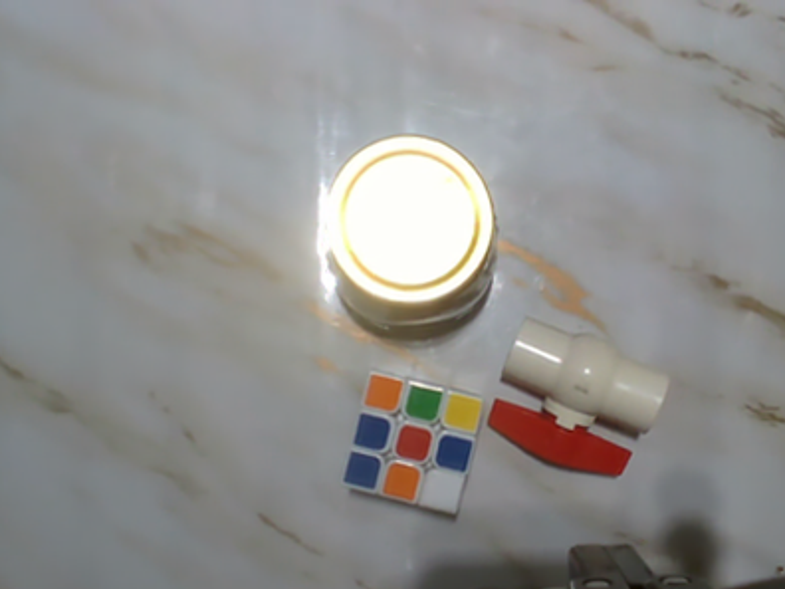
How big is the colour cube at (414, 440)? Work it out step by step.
Actual size: about 5.4 cm
Opposite edges: (399, 501), (428, 386)
Size in pixels = sqrt((428 - 399)^2 + (501 - 386)^2) = 119 px
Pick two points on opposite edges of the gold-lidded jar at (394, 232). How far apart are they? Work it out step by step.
Actual size: about 7.0 cm
Opposite edges: (328, 238), (494, 225)
Size in pixels = sqrt((494 - 328)^2 + (238 - 225)^2) = 167 px
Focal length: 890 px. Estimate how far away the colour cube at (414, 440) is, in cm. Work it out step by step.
Depth = focal length * actual size / size in pixels = 890 * 5.4 / 119 = 40.4 cm
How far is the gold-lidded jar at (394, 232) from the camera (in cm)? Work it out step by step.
Depth = focal length * actual size / size in pixels = 890 * 7.0 / 167 = 37.3 cm
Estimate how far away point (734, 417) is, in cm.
46.3
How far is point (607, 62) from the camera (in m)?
0.465
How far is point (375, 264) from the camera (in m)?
0.374
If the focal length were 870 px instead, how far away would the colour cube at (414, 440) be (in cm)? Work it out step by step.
Depth = focal length * actual size / size in pixels = 870 * 5.4 / 119 = 39.5 cm
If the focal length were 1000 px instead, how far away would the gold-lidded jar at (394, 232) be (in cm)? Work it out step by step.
Depth = focal length * actual size / size in pixels = 1000 * 7.0 / 167 = 41.9 cm
